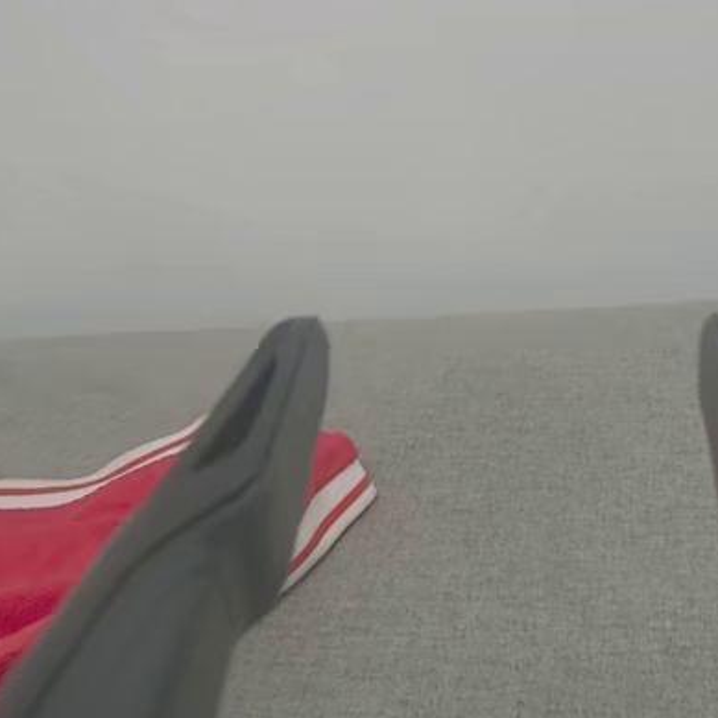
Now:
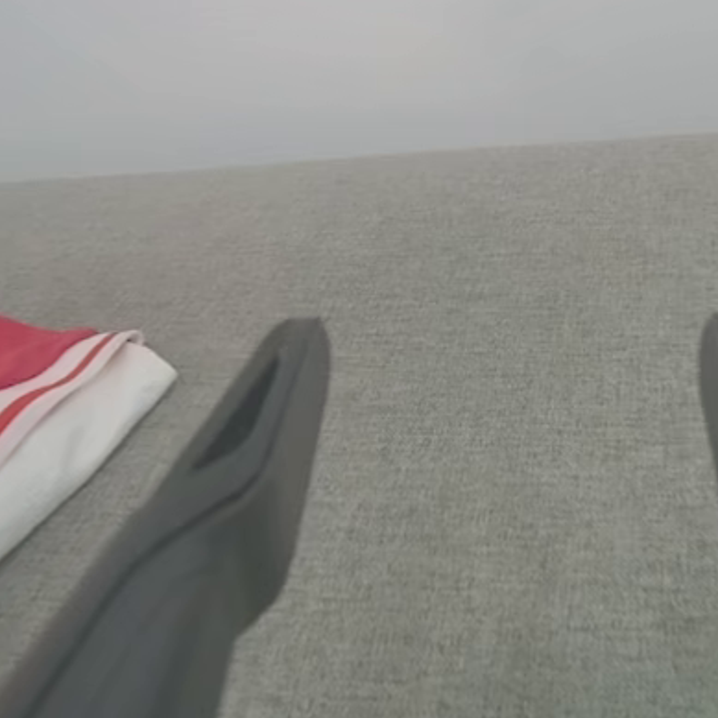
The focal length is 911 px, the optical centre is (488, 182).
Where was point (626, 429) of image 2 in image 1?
[637, 524]
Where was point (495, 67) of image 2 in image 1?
[521, 239]
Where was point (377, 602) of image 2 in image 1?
[470, 639]
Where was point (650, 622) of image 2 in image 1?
[656, 649]
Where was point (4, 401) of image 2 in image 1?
hidden
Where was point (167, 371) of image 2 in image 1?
hidden
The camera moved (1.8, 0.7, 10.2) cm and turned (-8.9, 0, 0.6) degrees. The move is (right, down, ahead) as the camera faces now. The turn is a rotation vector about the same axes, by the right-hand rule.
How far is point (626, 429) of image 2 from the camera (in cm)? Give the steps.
In image 1: (637, 524)
Lens distortion: small
Corrected for the turn = (637, 524) rotated by (8.9, 0, -0.6) degrees = (633, 369)
Parallax in y = 369 - 429 = -60 px
Pixels from centre = 369 - 182 = 187 px
Depth = (focal length × move down - pixels from centre × move ahead) / parallax = (911 × 0.7 - 187 × 10.2) / (-60) = (637.7 - 1907.4) / (-60) = -1269.7 / (-60) = 21.2 cm
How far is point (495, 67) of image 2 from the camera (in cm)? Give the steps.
In image 1: (521, 239)
Lens distortion: small
Corrected for the turn = (521, 239) rotated by (8.9, 0, -0.6) degrees = (521, 97)
Parallax in y = 97 - 67 = 30 px
Pixels from centre = 97 - 182 = -85 px
Depth = (focal length × move down - pixels from centre × move ahead) / parallax = (911 × 0.7 - (-85) × 10.2) / 30 = (637.7 - (-867)) / 30 = 1504.7 / 30 = 50.2 cm
